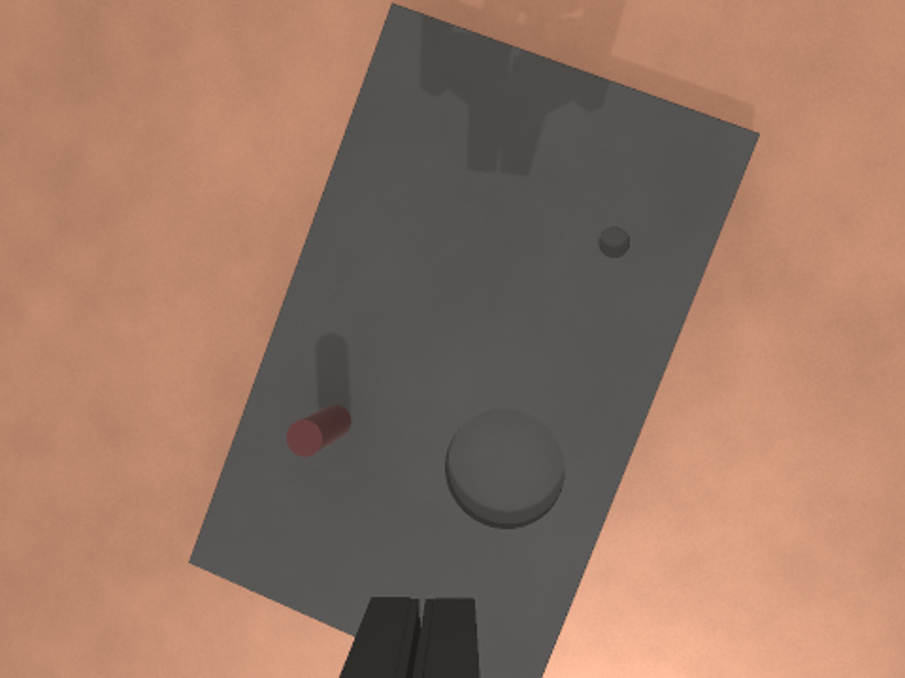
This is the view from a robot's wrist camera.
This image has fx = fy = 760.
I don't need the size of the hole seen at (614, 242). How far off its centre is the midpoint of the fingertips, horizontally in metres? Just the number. 0.08
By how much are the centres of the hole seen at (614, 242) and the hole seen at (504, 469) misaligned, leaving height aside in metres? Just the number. 0.08
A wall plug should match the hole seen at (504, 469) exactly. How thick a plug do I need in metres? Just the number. 0.04
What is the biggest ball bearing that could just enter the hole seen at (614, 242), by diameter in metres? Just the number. 0.01
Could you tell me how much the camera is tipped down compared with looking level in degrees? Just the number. 78
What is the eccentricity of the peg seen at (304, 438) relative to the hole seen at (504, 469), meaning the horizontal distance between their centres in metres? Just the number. 0.06
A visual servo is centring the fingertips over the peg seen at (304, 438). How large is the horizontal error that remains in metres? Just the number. 0.05
